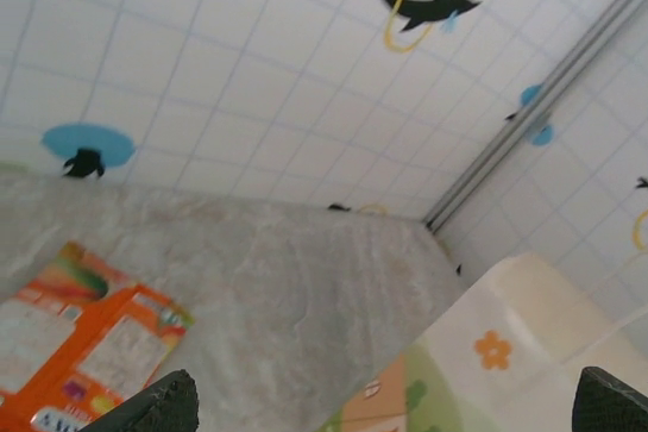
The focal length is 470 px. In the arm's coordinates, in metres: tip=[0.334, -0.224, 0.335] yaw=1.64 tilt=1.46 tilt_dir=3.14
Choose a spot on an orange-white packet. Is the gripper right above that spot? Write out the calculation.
Orange-white packet: pixel (77, 350)
Spot straight below the gripper: below the picture
Gap right in the picture ~ -0.087 m
Gap up in the picture ~ 0.184 m
Picture right, in the arm's axes = (cos(yaw), sin(yaw)) = (cos(1.64), sin(1.64)) = (-0.069, 0.998)
Picture up, in the arm's axes = (-sin(yaw), cos(yaw)) = (-0.998, -0.069)
Move = gap right * picture right + gap up * picture up = -0.087 * (-0.069, 0.998) + 0.184 * (-0.998, -0.069) = (-0.178, -0.100) m
New position = tip + move = (0.334, -0.224) + (-0.178, -0.100) = (0.156, -0.324) m
Distance to move = sqrt((-0.178)**2 + (-0.100)**2) = 0.204 m
Lined up (within 0.02 m)? 0.204 >= 0.02, so no
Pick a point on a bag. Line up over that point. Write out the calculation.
Bag: pixel (499, 421)
Spot straight below the gripper: below the picture
Gap right in the picture ~ 0.163 m
Gap up in the picture ~ 0.113 m
Picture right, in the arm's axes = (cos(yaw), sin(yaw)) = (cos(1.64), sin(1.64)) = (-0.069, 0.998)
Picture up, in the arm's axes = (-sin(yaw), cos(yaw)) = (-0.998, -0.069)
Move = gap right * picture right + gap up * picture up = 0.163 * (-0.069, 0.998) + 0.113 * (-0.998, -0.069) = (-0.124, 0.155) m
New position = tip + move = (0.334, -0.224) + (-0.124, 0.155) = (0.210, -0.069) m
Distance to move = sqrt((-0.124)**2 + 0.155**2) = 0.198 m
Already lined up (within 0.02 m)? 0.198 >= 0.02, so no
